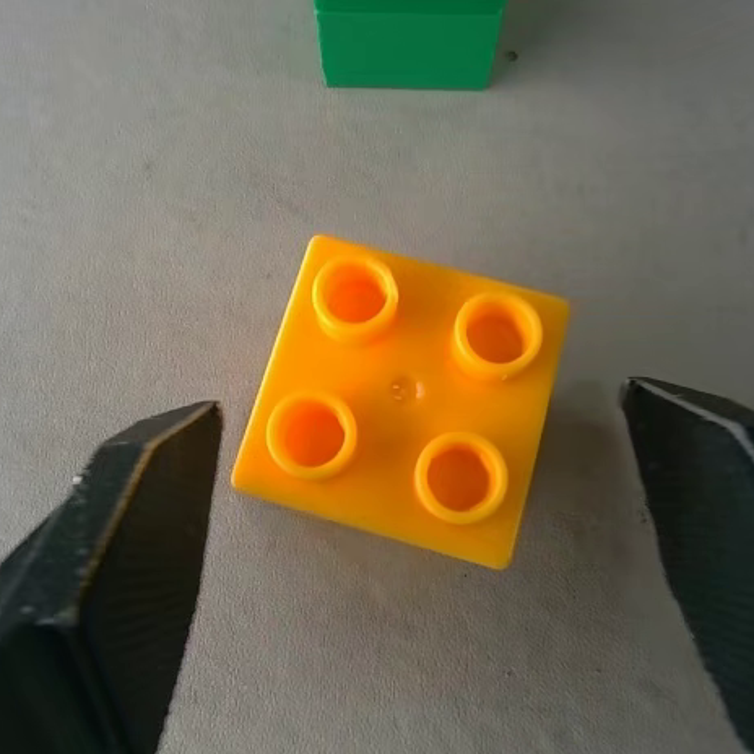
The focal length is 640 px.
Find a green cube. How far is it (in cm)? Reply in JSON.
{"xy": [410, 36], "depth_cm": 10.8}
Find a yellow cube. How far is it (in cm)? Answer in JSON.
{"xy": [403, 395], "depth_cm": 8.3}
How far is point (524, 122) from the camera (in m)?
0.113
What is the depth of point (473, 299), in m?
0.082
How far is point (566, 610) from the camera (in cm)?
9.4
